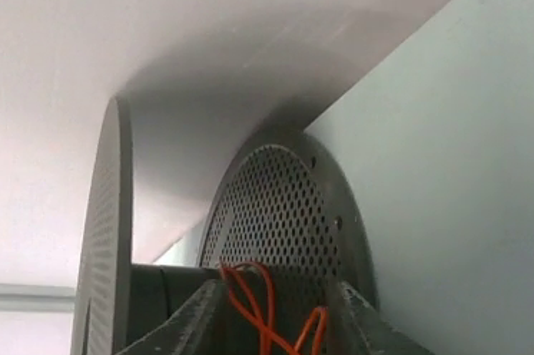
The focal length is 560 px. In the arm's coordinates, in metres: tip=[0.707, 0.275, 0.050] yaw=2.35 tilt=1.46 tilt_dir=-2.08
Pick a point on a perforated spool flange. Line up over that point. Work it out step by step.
Perforated spool flange: at (282, 214)
Where the gripper would land: (370, 304)
Error right in the picture: about -0.050 m
Error up in the picture: about 0.046 m
Picture right, in the arm's axes = (cos(yaw), sin(yaw)) = (cos(2.35), sin(2.35)) = (-0.703, 0.711)
Picture up, in the arm's axes = (-sin(yaw), cos(yaw)) = (-0.711, -0.703)
Move = error right * picture right + error up * picture up = -0.050 * (-0.703, 0.711) + 0.046 * (-0.711, -0.703) = (0.002, -0.068) m
Goal = tip + move = (0.707, 0.275) + (0.002, -0.068) = (0.709, 0.207) m
Length of the move = sqrt(0.002^2 + (-0.068)^2) = 0.068 m
Lined up to begin with (within 0.02 m)? 0.068 >= 0.02, so no
